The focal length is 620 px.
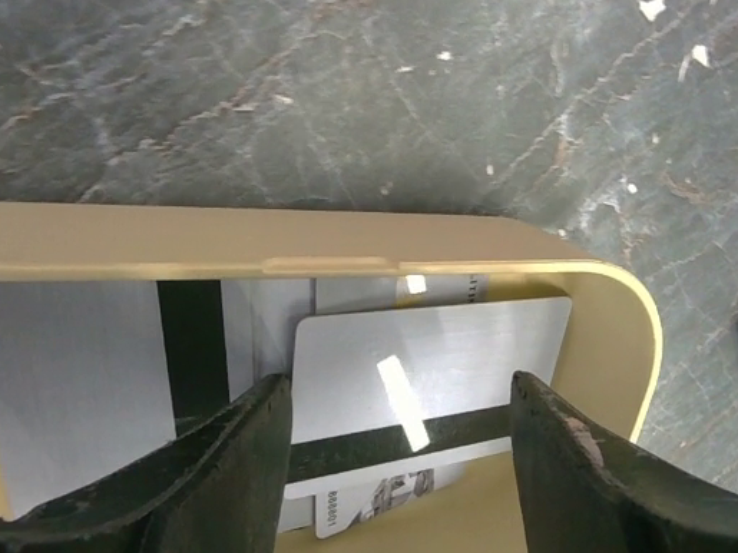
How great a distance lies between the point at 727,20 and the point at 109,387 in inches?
7.61

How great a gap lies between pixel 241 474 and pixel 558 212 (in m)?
0.124

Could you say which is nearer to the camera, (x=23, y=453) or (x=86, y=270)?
(x=86, y=270)

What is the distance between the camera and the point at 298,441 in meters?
0.157

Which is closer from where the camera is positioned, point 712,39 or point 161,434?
point 161,434

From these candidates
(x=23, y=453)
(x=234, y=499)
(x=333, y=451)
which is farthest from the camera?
(x=333, y=451)

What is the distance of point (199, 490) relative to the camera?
80 mm

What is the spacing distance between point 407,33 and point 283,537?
13.6 centimetres

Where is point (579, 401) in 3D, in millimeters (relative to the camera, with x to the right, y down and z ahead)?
(59, 35, 168)

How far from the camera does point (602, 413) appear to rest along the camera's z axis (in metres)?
0.161

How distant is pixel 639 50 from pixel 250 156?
0.365 ft

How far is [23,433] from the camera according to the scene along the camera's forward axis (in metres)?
0.136

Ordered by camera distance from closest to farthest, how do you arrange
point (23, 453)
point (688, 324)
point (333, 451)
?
point (23, 453)
point (333, 451)
point (688, 324)

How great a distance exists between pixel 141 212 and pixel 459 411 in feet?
0.324

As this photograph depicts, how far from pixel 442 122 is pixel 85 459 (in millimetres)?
116

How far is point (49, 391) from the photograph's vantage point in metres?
0.134

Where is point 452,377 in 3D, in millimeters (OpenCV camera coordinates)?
(23, 28, 168)

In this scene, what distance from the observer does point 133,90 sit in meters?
0.129

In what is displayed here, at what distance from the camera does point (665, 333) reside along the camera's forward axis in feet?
0.724

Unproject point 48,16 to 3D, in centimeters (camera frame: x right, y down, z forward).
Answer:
(-5.9, -4.8, 11.9)

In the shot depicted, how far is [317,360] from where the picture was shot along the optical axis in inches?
5.96

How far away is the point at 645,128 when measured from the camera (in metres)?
0.181
